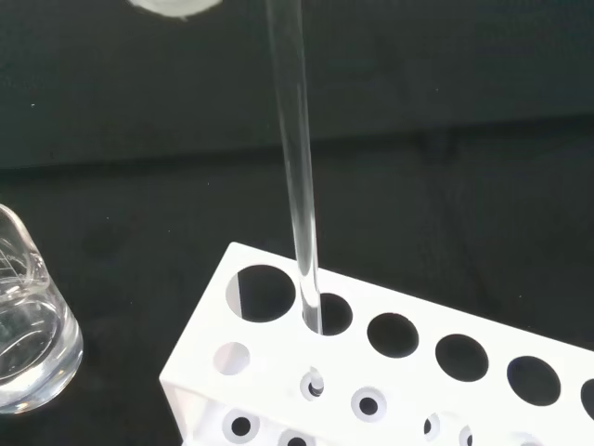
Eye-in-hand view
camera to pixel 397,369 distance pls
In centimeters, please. Maybe 22.6 cm.
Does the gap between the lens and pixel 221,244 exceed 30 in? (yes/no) No.
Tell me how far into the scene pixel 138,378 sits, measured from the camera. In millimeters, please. The depth is 309 mm.
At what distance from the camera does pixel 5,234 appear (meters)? The depth is 0.271 m.
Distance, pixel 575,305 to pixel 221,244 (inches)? ~8.7 in
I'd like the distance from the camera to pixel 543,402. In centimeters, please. Its depth is about 22.7 cm.
